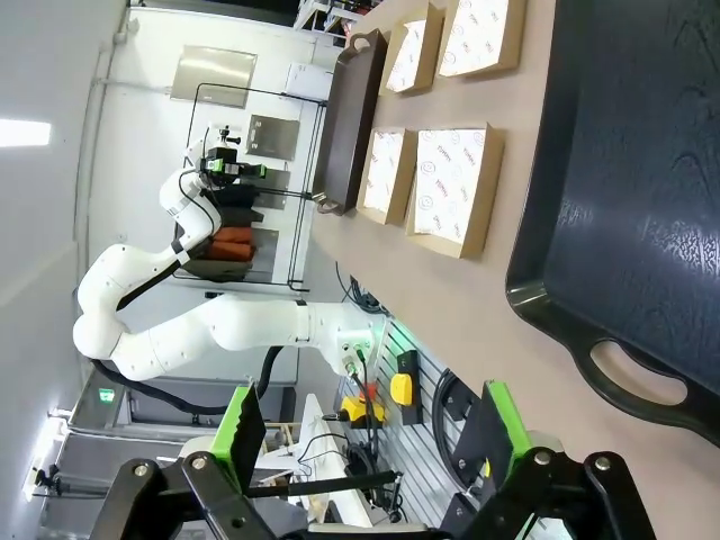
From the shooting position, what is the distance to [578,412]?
0.931 feet

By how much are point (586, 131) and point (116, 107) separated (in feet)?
14.54

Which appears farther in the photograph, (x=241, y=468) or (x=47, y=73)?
(x=47, y=73)

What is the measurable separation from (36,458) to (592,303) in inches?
146.85

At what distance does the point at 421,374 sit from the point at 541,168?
0.55 m

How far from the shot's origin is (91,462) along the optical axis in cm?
241.8

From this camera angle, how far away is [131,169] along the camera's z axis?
363.3cm

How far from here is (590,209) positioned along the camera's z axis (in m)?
0.28

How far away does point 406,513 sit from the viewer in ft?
2.50

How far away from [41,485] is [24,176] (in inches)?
109.34

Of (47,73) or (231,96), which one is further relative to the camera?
(231,96)

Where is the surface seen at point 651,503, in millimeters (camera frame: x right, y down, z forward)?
(205, 158, 202)

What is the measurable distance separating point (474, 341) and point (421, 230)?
0.529ft

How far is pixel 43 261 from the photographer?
269.2 cm

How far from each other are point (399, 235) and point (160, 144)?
392.5 cm

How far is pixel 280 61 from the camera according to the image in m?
3.78

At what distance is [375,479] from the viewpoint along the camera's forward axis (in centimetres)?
65.1

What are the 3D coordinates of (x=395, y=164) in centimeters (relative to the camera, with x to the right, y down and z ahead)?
(5.2, -17.1, 59.4)

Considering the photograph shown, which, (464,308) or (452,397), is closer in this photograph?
(464,308)

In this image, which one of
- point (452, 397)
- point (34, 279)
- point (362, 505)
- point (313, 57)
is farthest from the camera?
point (313, 57)

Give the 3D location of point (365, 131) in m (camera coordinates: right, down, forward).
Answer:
(0.008, -0.281, 0.743)

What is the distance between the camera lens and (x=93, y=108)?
10.518 ft

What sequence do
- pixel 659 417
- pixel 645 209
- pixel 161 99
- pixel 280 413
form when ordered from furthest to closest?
pixel 280 413
pixel 161 99
pixel 645 209
pixel 659 417
